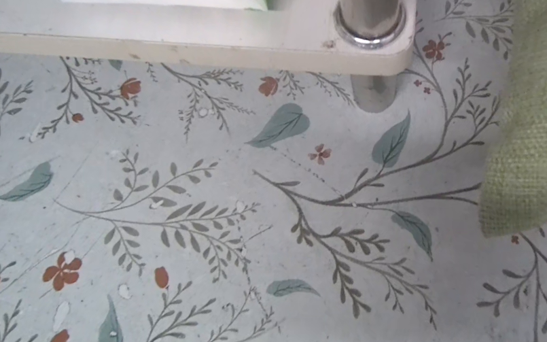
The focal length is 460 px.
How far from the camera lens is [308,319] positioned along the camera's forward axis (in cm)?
22.0

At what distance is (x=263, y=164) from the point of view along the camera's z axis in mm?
250

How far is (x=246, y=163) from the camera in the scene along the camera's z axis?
9.93 inches

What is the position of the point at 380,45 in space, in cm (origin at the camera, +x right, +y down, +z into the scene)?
(4.5, -4.9, 18.2)

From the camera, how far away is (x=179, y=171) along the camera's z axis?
0.259 m

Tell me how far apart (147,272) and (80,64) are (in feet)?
0.416

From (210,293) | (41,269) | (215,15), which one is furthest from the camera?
(41,269)

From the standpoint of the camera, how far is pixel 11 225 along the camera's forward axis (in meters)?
0.270

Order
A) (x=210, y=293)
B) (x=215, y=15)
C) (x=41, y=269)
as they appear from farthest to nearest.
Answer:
(x=41, y=269), (x=210, y=293), (x=215, y=15)

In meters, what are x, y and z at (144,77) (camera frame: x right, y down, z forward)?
(-0.070, -0.051, 0.284)

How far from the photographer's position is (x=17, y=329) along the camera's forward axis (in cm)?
25.1

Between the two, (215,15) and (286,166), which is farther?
(286,166)

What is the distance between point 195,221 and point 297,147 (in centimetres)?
6.2

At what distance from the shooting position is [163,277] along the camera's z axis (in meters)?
0.243

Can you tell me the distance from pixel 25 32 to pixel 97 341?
0.132 meters

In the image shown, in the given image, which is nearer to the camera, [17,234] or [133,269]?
[133,269]

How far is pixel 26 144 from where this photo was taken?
0.937 ft

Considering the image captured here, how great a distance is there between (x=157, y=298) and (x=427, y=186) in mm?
139

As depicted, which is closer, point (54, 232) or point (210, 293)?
point (210, 293)

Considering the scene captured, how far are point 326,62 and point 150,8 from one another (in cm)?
7.9

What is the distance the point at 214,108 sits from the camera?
0.267 meters

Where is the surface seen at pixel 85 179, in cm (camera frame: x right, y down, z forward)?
(-9.3, 0.3, 27.0)
